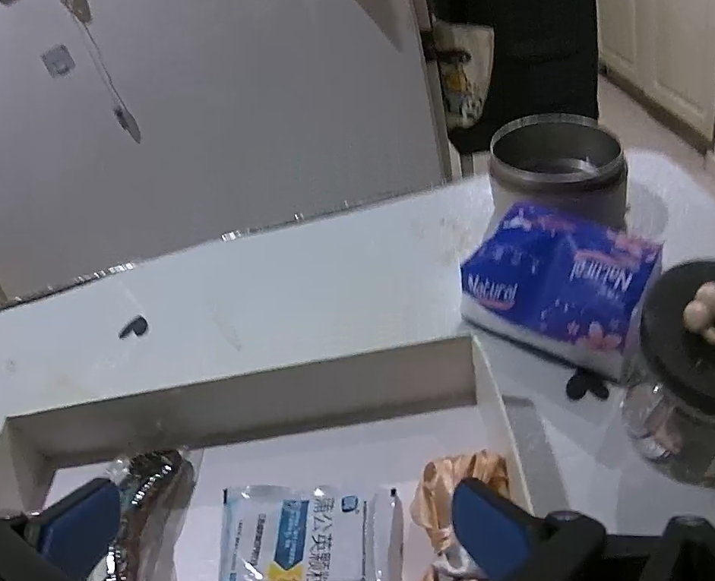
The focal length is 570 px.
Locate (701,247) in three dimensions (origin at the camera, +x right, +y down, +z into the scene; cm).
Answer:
(28.2, -4.1, 39.9)

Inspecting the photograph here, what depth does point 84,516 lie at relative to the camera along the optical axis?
0.335ft

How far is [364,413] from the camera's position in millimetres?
343

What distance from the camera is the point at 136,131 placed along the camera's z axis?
104.9 centimetres

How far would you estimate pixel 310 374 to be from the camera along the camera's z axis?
0.327 metres

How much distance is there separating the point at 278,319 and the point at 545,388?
0.676ft

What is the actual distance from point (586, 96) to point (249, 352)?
1121 mm

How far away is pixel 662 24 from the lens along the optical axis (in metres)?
1.714

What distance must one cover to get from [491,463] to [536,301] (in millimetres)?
117

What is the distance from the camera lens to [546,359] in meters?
0.352

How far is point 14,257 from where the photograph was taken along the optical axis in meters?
1.168

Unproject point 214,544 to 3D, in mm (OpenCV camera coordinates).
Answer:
(-80, 146, 294)

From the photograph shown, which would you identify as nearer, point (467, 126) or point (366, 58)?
point (366, 58)

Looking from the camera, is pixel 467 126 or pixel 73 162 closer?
pixel 73 162

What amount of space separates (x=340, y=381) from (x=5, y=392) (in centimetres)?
32.3

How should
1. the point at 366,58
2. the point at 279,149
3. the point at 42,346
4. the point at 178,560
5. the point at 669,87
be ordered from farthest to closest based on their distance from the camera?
the point at 669,87 → the point at 279,149 → the point at 366,58 → the point at 42,346 → the point at 178,560

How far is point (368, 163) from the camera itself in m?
1.176

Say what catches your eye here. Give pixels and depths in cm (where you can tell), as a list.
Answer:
- peach fabric (434, 499): 26.6 cm
- wrapped cord (142, 500)
- black lid (711, 381): 22.8 cm
- blue tissue pack (561, 282): 32.9 cm
- sachet (305, 544): 27.8 cm
- metal tin (558, 170)
